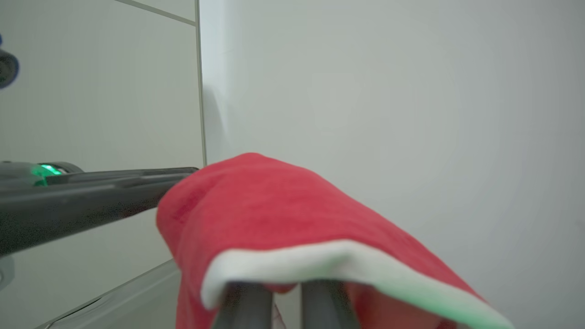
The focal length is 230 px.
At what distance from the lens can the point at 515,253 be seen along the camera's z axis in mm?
478

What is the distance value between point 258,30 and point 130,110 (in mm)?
479

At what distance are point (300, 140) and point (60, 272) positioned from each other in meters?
0.75

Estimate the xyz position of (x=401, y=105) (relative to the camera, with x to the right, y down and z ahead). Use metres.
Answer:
(0.271, -0.190, 0.549)

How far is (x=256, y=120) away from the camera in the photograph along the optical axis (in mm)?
853

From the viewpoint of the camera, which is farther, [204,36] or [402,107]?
[204,36]

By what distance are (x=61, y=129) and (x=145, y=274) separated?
0.49 meters

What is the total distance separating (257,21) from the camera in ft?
2.42

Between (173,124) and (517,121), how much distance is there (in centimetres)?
89.5

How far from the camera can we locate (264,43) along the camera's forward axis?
2.444 ft

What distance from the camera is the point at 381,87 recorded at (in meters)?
0.57

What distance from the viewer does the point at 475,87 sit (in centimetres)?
45.6

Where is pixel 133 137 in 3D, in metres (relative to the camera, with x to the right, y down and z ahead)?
(-0.454, -0.127, 0.632)

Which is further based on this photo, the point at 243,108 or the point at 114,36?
the point at 243,108

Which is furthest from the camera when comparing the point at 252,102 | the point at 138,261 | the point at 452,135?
the point at 252,102

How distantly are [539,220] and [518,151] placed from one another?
15.4 cm

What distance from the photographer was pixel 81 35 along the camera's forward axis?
0.49 m

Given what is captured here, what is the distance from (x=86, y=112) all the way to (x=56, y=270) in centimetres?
40.1

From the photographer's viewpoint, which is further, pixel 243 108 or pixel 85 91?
pixel 243 108

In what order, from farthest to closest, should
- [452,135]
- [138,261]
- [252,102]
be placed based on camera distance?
[252,102] → [138,261] → [452,135]

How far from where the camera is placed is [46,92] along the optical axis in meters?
0.46

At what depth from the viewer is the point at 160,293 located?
789mm

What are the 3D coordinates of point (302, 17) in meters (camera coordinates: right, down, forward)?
(0.030, -0.482, 0.644)
